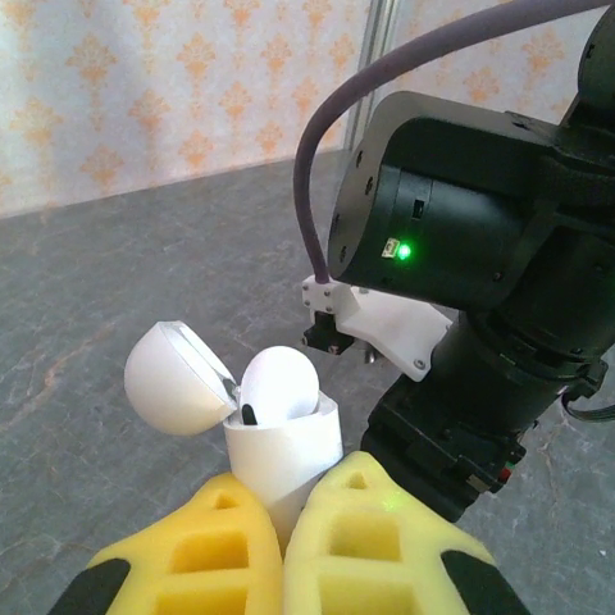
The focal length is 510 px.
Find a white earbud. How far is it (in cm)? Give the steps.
Location: (279, 381)
Opposite edges: (241, 386), (318, 386)
Span in the image = 318 − 241 = 77 px
True span ≈ 1.4 cm
Depth = focal length × true span ÷ span in the image = 510 × 1.4 ÷ 77 = 9.3 cm
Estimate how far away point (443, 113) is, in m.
0.16
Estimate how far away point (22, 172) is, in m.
0.58
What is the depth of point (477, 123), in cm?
15.8
